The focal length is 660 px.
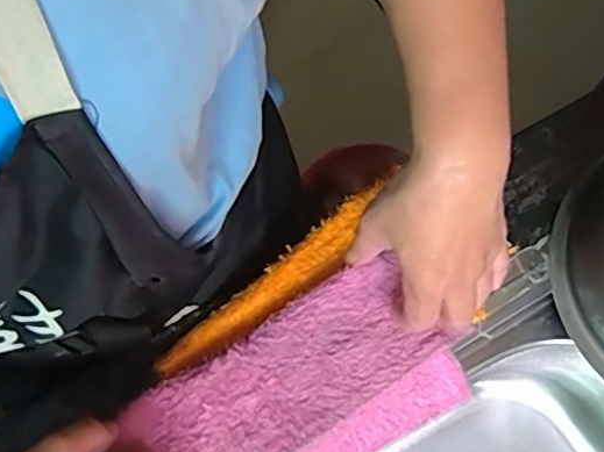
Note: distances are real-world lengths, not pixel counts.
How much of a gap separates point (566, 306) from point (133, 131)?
1.217 feet

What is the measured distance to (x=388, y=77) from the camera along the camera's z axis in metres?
1.25

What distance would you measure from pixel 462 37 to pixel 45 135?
21.5 cm

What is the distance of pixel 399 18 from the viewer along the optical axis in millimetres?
348

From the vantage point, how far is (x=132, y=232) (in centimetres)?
29.8

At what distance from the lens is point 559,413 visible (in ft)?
2.08

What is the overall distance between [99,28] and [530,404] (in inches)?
22.28

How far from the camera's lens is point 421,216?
36.0cm

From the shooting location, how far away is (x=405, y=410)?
47.7 centimetres

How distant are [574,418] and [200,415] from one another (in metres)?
0.39

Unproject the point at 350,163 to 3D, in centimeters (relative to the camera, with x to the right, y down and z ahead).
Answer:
(9.0, -11.2, 115.3)

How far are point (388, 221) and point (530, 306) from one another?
185mm

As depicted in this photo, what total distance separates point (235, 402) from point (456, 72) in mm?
264

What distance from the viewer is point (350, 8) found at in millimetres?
1273

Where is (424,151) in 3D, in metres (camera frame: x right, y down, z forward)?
(0.067, -0.041, 0.350)

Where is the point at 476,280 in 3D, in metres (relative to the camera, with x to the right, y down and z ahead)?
(0.111, 0.034, 0.407)

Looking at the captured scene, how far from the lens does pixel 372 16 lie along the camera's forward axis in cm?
125.8

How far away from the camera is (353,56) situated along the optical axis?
127.1cm
